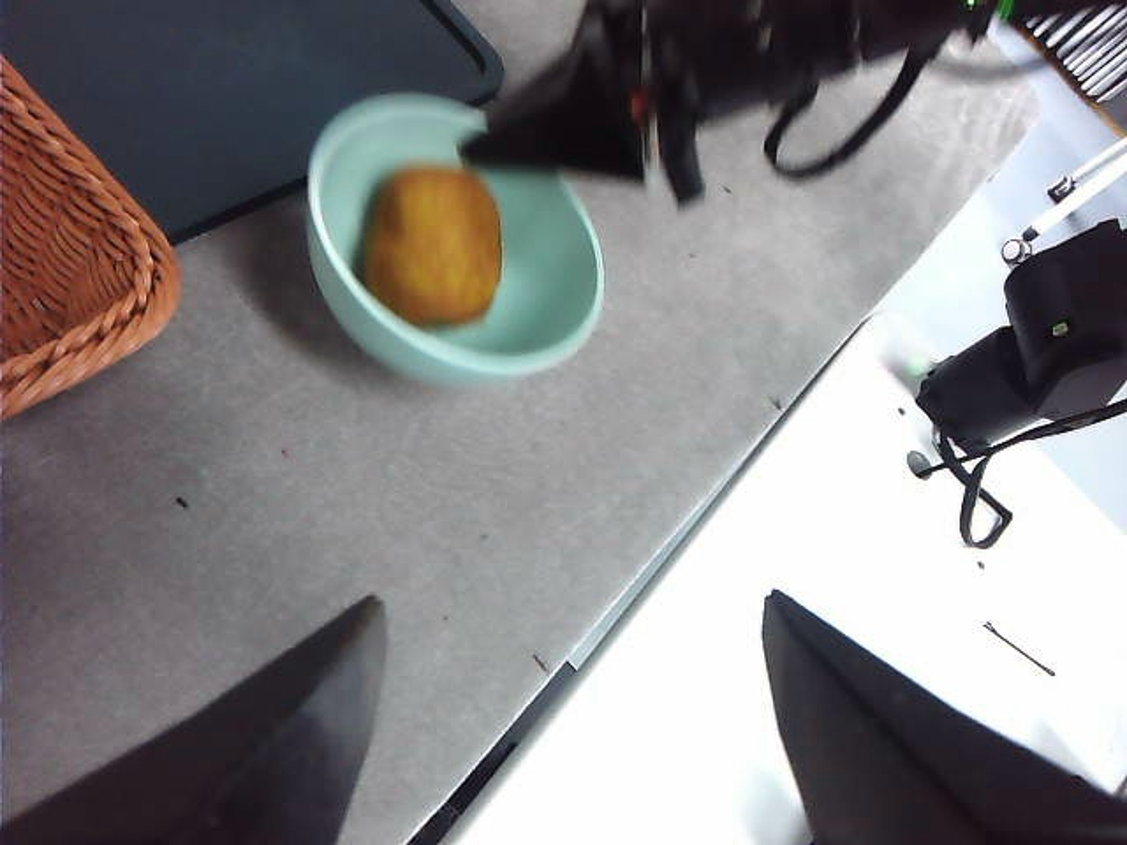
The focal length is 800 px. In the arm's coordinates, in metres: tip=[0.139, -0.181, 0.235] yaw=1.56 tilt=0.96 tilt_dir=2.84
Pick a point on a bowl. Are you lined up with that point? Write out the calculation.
Bowl: pixel (545, 280)
Where the gripper would land if lowered vertically: (357, 788)
Error right in the image ≈ 0.053 m
Error up in the image ≈ 0.227 m
Image right, in the arm's axes = (cos(yaw), sin(yaw)) = (cos(1.56), sin(1.56)) = (0.011, 1.000)
Image up, in the arm's axes = (-sin(yaw), cos(yaw)) = (-1.000, 0.011)
Move = error right × image right + error up × image up = 0.053 × (0.011, 1.000) + 0.227 × (-1.000, 0.011) = (-0.226, 0.055) m
Goal = tip + move = (0.139, -0.181) + (-0.226, 0.055) = (-0.087, -0.126) m
Distance to move = √((-0.226)² + 0.055²) = 0.233 m
Lined up (within 0.02 m)? 0.233 ≥ 0.02, so no
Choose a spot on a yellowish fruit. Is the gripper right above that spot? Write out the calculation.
Yellowish fruit: pixel (432, 245)
Where the gripper would land if lowered vertically: (357, 788)
Error right in the image ≈ -0.008 m (measured in the arm's xy plane; from this camera angle, the point appears right of the landing spot)
Error up in the image ≈ 0.206 m
Image right, in the arm's axes = (cos(yaw), sin(yaw)) = (cos(1.56), sin(1.56)) = (0.011, 1.000)
Image up, in the arm's axes = (-sin(yaw), cos(yaw)) = (-1.000, 0.011)
Move = error right × image right + error up × image up = -0.008 × (0.011, 1.000) + 0.206 × (-1.000, 0.011) = (-0.206, -0.006) m
Goal = tip + move = (0.139, -0.181) + (-0.206, -0.006) = (-0.067, -0.187) m
Distance to move = √((-0.206)² + (-0.006)²) = 0.206 m
Lined up (within 0.02 m)? 0.206 ≥ 0.02, so no
